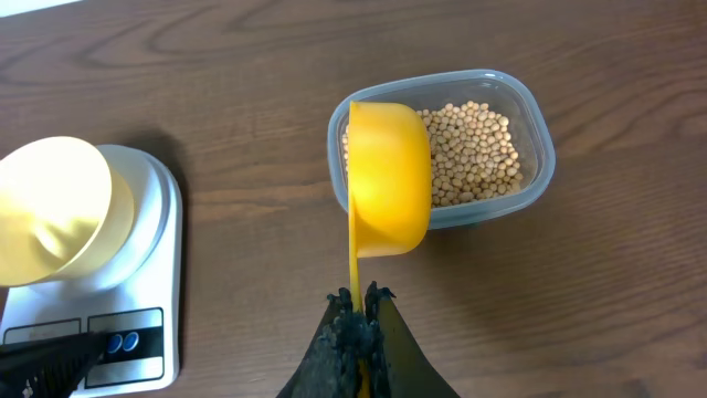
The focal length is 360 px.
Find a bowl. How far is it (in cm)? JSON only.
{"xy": [67, 203], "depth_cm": 30.5}
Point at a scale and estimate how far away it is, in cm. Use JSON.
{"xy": [122, 302], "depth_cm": 29.7}
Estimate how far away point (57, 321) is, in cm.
29.8
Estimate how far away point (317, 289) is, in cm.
30.6
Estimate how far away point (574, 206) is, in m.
0.308
